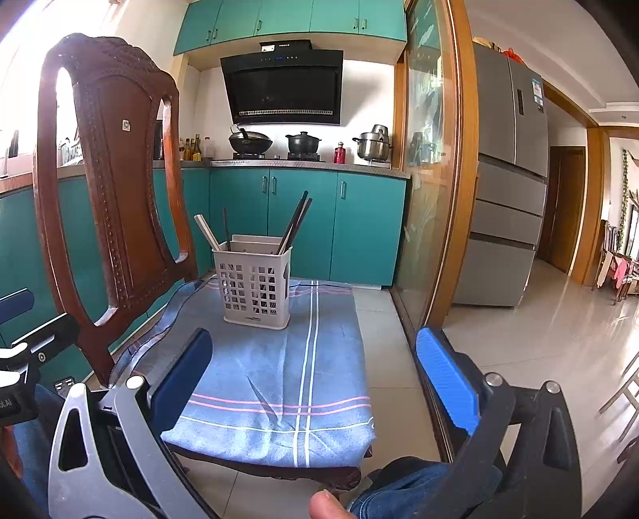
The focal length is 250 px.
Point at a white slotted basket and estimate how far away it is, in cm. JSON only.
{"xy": [254, 276], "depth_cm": 41.9}
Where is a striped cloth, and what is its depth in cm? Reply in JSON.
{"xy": [276, 397], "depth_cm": 29.0}
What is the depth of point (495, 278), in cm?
128.6
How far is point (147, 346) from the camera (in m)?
0.332
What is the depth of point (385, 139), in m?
1.587
